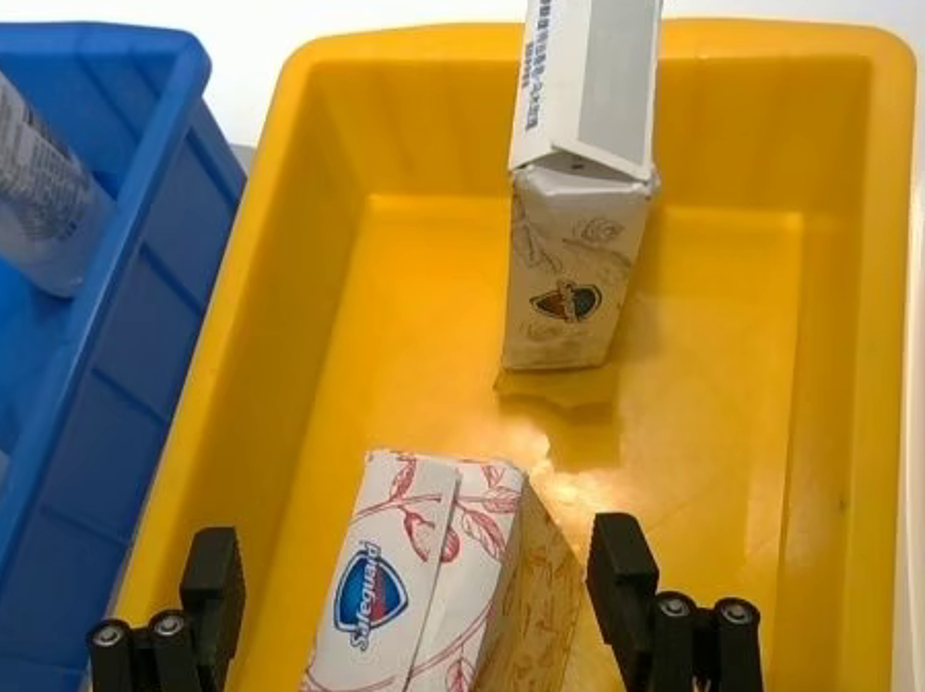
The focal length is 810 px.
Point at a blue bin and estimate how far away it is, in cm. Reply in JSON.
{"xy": [66, 369], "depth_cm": 24.1}
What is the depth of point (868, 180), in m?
0.21
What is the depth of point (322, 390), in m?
0.29
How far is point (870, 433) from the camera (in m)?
0.19
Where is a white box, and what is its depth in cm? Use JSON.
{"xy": [579, 147], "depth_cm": 17.5}
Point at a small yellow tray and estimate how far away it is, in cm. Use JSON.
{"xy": [736, 425], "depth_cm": 26.2}
